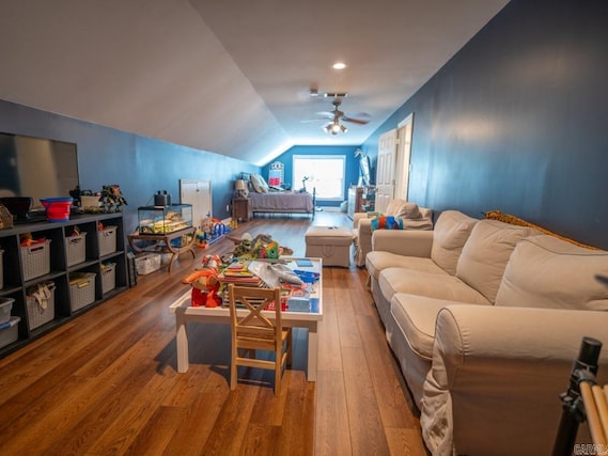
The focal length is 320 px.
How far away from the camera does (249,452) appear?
1292 millimetres

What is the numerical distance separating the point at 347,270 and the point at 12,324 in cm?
306

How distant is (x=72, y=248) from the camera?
94.0 inches

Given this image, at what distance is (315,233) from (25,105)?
2.92m

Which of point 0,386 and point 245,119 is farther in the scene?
point 245,119

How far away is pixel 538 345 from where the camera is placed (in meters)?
1.06

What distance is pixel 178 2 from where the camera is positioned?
2.15 meters

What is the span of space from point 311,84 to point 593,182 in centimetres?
335

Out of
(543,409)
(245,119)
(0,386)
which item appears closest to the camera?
(543,409)

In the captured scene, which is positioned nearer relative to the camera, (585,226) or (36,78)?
(585,226)

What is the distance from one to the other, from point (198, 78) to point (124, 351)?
2.73m

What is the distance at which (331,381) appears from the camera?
1.76 metres

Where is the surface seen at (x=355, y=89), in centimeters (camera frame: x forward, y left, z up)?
(439, -70, 192)

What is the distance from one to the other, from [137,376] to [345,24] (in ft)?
9.43

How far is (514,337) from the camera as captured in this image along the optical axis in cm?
107

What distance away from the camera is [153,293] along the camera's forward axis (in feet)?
9.73

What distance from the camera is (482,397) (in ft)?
3.80

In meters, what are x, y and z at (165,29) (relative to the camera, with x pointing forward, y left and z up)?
(2.37, 1.06, 1.52)

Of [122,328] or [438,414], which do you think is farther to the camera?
[122,328]

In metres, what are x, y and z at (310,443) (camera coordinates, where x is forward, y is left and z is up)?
(1.34, -0.02, -0.92)

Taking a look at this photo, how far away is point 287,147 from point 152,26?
8.86 metres

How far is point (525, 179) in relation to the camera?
83.5 inches

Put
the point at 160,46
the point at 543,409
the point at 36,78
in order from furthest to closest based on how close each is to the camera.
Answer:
the point at 160,46, the point at 36,78, the point at 543,409
